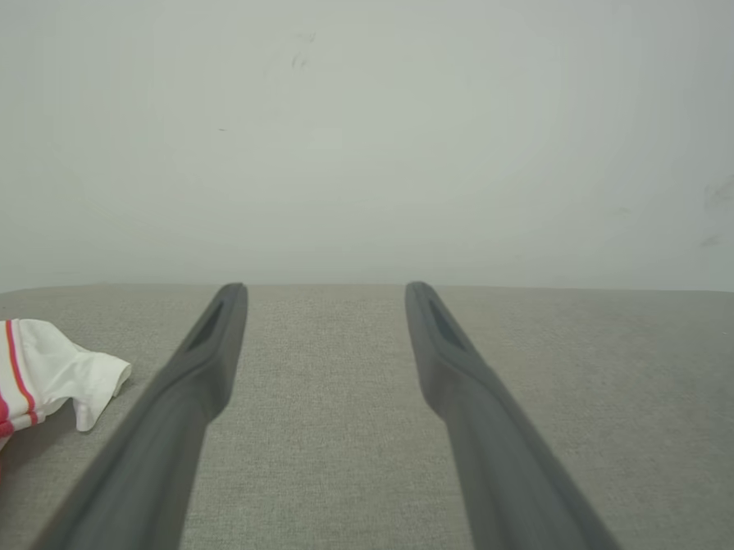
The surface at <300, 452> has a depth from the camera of 26 centimeters.
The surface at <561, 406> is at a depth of 32 centimeters.
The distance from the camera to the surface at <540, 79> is 58 centimeters.
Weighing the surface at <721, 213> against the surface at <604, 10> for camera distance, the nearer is the surface at <604, 10>.
